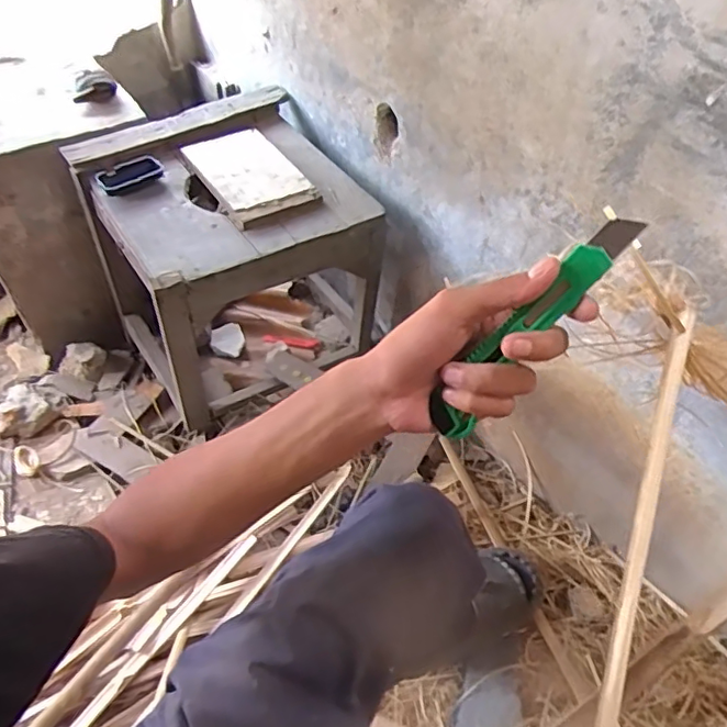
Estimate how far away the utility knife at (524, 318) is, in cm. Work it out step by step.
Edges: (617, 217), (435, 430)
Physical span across the line of sight ≈ 16.9 cm
Apparent span = √((617 - 435)² + (430 - 217)²) = 280 px
Focal length ≈ 610 px
Depth = focal length × physical span / apparent span = 610 × 16.9 / 280 = 36.8 cm
